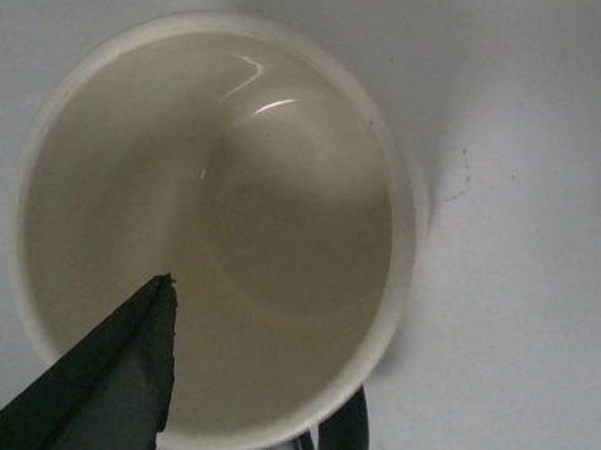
Prompt: Which way should I jog the tool to line it up with the cup near (208, 152), left or right?
Response: Left

Prompt: Distance from the jaw tips to the cup near (208, 152) along the approach axis?
Response: Approx. 11.5 centimetres

